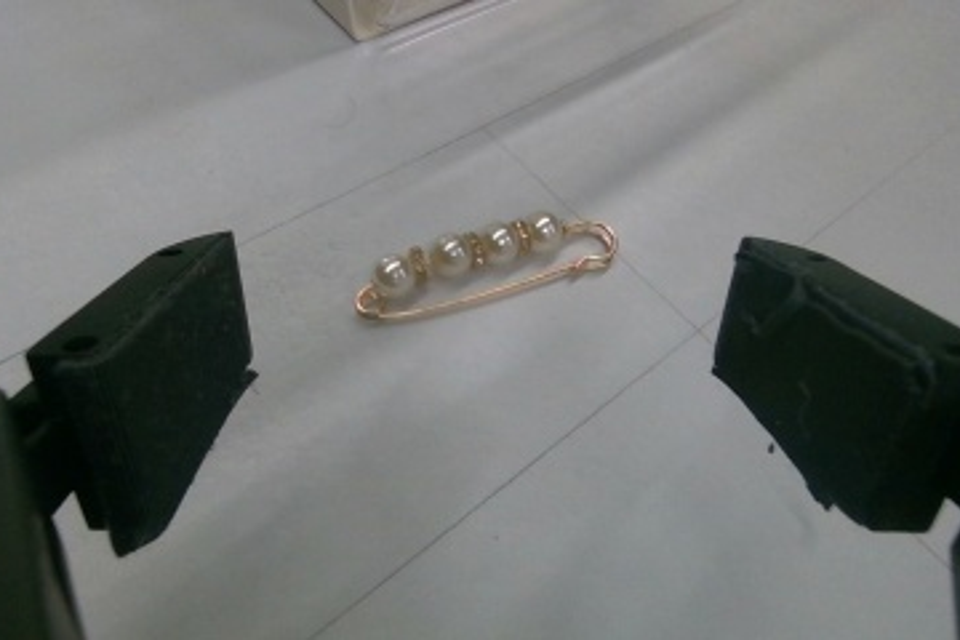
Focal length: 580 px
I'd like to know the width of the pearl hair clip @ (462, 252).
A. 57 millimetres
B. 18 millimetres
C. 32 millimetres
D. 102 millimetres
B
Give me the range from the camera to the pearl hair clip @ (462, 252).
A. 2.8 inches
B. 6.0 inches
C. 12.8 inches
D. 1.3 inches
B
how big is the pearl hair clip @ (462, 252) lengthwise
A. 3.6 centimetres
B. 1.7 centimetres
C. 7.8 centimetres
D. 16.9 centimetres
C
